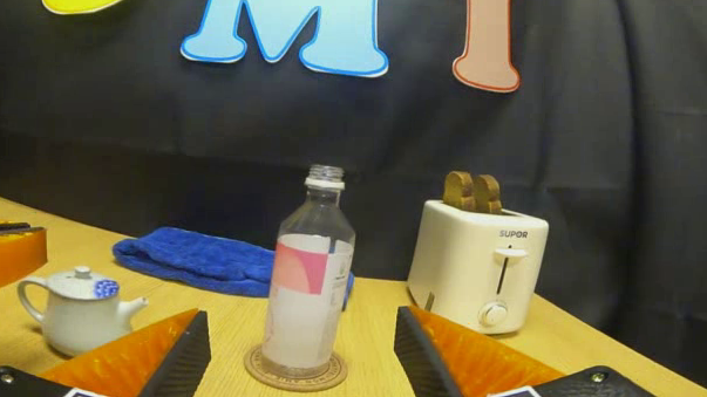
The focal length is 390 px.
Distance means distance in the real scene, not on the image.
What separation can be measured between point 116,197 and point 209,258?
0.800ft

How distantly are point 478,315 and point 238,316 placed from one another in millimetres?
260

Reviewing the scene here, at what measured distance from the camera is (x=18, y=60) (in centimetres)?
47.8

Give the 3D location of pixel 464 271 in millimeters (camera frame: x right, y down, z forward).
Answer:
(119, 89, 377)

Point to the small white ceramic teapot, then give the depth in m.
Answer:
[79,308], 0.196 m

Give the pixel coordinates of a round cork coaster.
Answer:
[315,383]

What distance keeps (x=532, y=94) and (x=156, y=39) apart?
2.203 feet

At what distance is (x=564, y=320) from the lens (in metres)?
0.43

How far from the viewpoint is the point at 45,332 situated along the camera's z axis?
0.640 feet

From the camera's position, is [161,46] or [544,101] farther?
[544,101]

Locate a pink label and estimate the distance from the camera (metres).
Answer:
(308, 275), 0.246 metres

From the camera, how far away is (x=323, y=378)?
27.3 cm

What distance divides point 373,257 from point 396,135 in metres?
0.22

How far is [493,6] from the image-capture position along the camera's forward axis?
0.57 metres

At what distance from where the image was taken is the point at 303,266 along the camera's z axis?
0.807ft

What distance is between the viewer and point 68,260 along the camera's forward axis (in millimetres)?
389

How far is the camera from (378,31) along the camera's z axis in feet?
1.79

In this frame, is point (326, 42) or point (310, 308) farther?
point (326, 42)

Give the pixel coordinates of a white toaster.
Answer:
(477, 266)

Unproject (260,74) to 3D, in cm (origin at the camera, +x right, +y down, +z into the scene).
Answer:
(-14.1, -21.8, 53.3)
